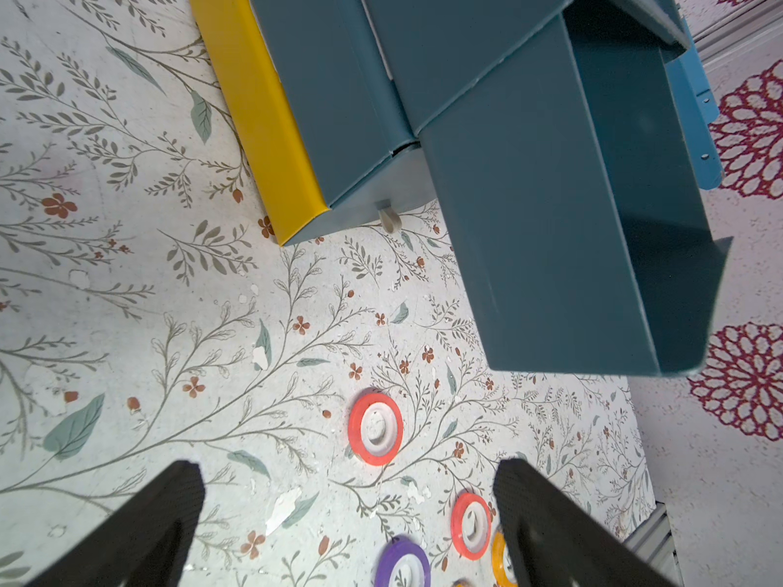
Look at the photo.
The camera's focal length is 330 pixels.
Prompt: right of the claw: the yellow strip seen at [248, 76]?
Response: No

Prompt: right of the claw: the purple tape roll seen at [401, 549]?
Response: Yes

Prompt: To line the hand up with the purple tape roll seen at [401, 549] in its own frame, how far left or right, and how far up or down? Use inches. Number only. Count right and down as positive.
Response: [1.5, 8.4]

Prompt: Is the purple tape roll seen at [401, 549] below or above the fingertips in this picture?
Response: Below

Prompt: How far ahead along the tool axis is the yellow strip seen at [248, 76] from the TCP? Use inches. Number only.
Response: 7.8

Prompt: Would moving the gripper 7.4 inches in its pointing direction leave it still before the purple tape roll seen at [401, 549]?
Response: No

